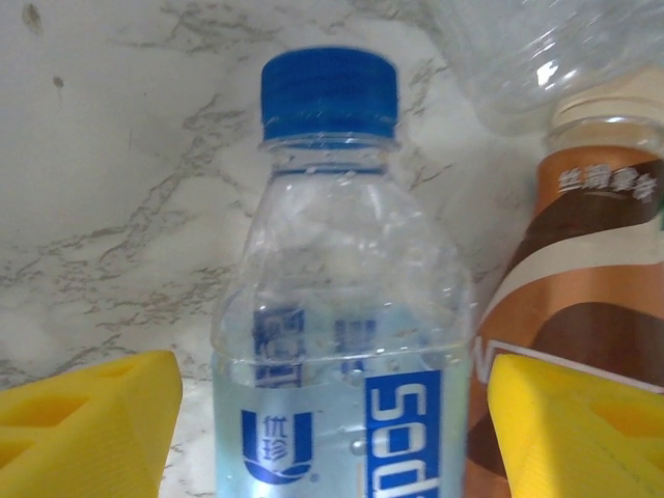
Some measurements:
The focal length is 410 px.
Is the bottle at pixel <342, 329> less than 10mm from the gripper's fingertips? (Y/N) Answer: N
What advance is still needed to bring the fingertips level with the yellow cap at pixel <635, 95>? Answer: 2.1in
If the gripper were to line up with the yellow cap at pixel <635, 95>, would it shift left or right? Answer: right
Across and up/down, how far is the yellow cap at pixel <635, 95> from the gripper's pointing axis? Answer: right: 3.3in, up: 2.1in
